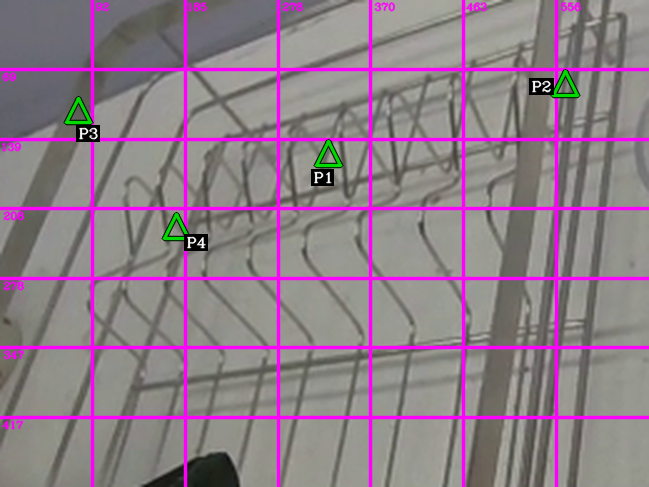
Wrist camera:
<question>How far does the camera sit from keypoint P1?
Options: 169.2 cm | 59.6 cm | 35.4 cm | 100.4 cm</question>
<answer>59.6 cm</answer>
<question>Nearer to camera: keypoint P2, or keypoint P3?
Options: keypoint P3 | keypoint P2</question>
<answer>keypoint P2</answer>
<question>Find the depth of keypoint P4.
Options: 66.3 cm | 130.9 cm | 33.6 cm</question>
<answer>66.3 cm</answer>
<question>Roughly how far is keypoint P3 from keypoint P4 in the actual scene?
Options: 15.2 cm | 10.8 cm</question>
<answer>10.8 cm</answer>
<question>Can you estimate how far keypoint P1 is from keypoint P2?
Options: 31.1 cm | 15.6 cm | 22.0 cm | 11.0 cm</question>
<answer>15.6 cm</answer>
